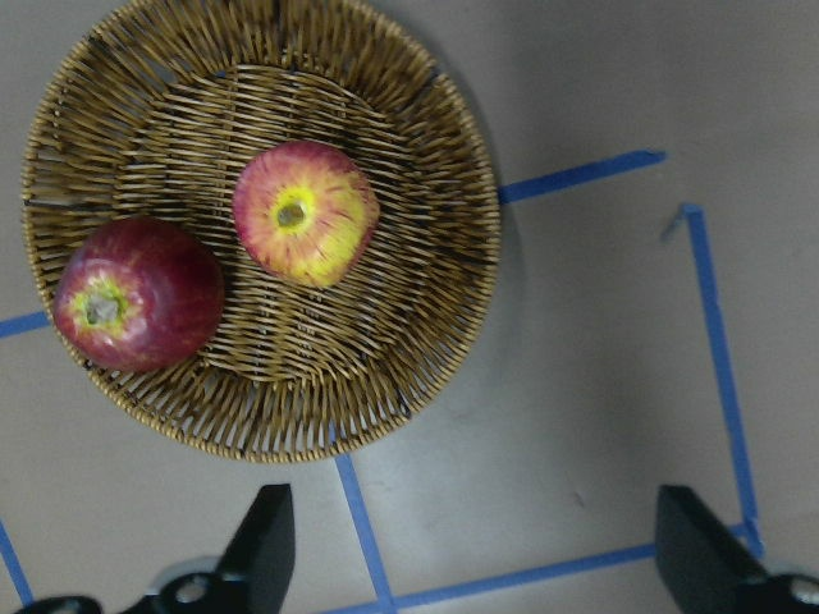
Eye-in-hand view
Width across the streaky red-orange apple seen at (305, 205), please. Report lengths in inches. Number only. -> 2.7
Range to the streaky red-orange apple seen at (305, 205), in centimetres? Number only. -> 28.3
